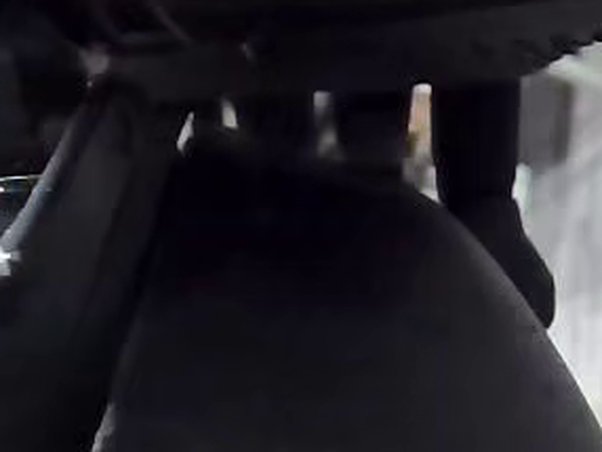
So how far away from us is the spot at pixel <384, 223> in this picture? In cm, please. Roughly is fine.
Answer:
7
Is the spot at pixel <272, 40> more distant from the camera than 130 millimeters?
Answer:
No.
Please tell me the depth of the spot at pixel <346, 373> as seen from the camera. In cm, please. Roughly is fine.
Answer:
6
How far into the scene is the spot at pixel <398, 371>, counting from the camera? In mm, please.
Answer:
63
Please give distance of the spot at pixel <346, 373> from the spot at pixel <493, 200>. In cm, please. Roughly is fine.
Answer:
7
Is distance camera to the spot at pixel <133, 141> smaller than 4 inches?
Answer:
Yes.
